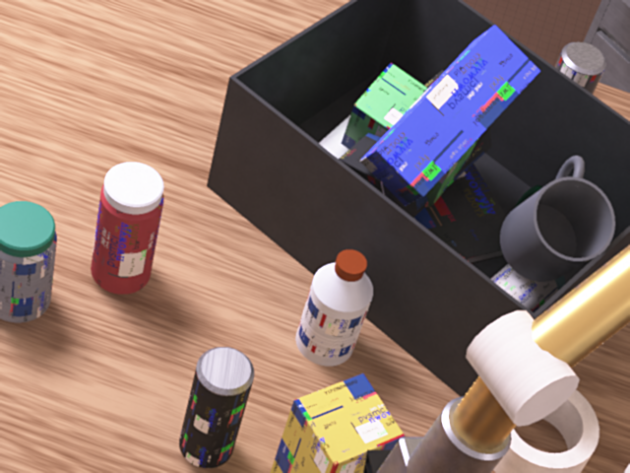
1. How far does the camera sit from the can at (216, 407)?
Looks like 1.4 meters.
2. What's the range from the camera to the jar at (127, 228)?
Depth: 1.5 meters.
3. How much more distant from the viewpoint is the bottle at (335, 309) than the surface at (485, 411)?
About 0.4 meters.
4. Give me the range from the camera to the mug at (561, 223).
Roughly 1.6 meters from the viewpoint.
5. How far is the surface at (410, 44) from me, looking through this camera?
It's about 1.8 meters away.
